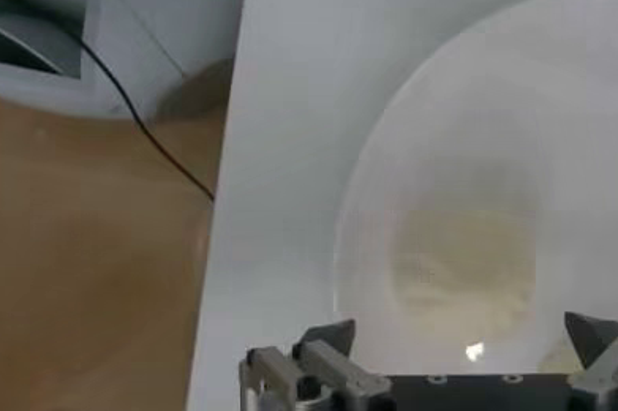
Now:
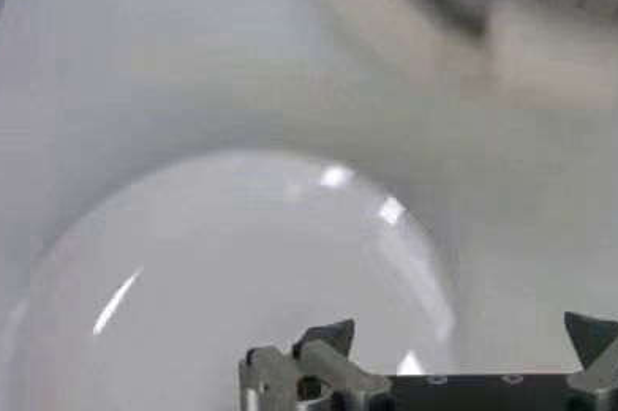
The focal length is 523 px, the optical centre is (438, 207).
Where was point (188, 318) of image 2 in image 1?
[510, 232]
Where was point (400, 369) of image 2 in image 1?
out of view
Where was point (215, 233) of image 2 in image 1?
[533, 120]
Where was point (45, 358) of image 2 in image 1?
[364, 285]
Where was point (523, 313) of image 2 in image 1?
out of view
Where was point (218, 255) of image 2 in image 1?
[538, 149]
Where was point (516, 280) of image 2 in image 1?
out of view
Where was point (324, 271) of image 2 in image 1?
out of view
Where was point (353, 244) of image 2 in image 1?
out of view
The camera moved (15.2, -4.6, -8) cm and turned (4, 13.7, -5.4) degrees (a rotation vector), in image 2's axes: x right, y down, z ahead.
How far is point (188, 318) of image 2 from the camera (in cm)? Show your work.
Match in image 1: (510, 232)
Lens distortion: small
Corrected for the turn = (510, 232) rotated by (-4, -13.7, 5.4) degrees = (380, 270)
Shift in x = 380 − 188 = 192 px
Pixels from centre = 380 − 438 = -58 px
Depth = (focal length × move right − pixels from centre × move ahead) / shift = (523 × 15.2 − (-58) × (-8)) / 192 = (7949.6 − 464) / 192 = 7485.6 / 192 = 39.0 cm
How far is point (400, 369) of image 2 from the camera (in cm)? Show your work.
Match in image 1: out of view, so can't triangulate
Estimated depth ≈ 44.2 cm
